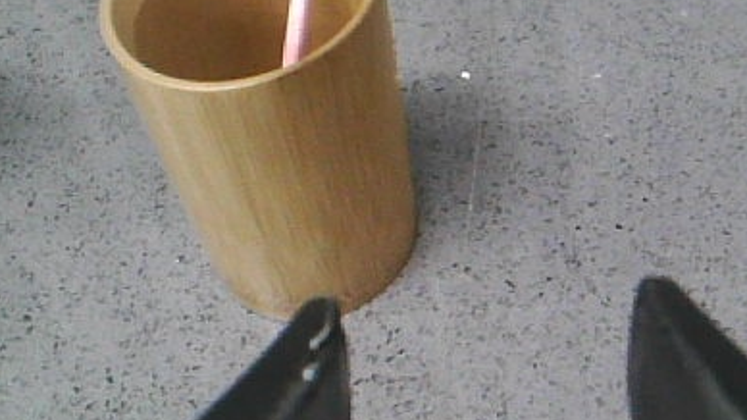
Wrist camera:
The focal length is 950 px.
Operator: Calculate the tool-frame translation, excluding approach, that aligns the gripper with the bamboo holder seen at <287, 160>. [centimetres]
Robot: 5.9 cm to the left and 3.9 cm down
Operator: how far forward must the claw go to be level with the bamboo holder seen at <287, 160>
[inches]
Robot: 5.8 in
